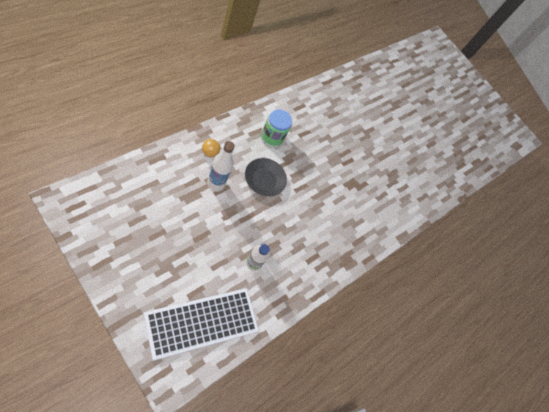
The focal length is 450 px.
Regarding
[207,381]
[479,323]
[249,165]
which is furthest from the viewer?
[479,323]

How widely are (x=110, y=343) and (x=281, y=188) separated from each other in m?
1.069

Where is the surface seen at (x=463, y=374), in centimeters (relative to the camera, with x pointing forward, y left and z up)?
(233.4, -98.6, -87.8)

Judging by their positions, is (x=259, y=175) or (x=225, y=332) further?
(x=259, y=175)

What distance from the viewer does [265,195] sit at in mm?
1475

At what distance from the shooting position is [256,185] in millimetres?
1502

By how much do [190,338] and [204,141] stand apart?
2.060 feet

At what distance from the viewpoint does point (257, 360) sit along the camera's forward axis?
207.2 cm

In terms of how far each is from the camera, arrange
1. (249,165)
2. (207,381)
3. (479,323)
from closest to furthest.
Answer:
(207,381) → (249,165) → (479,323)

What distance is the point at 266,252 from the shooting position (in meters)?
1.275

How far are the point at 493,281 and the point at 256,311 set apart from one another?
188.3 centimetres

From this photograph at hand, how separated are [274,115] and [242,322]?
0.682 metres

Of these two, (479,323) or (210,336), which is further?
(479,323)

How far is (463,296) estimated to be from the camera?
253.8 centimetres

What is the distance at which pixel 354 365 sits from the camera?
7.187 ft

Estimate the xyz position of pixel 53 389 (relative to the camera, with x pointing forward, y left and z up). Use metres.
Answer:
(1.799, 0.893, -0.741)

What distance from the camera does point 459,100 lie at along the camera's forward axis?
1.978m

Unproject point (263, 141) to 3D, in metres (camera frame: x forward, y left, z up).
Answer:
(1.577, 0.039, 0.228)

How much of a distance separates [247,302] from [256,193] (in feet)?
1.185

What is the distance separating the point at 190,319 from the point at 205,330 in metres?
0.051

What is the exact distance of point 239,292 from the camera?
1321 millimetres

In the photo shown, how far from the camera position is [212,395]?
1.956m

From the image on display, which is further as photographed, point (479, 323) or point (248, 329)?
point (479, 323)
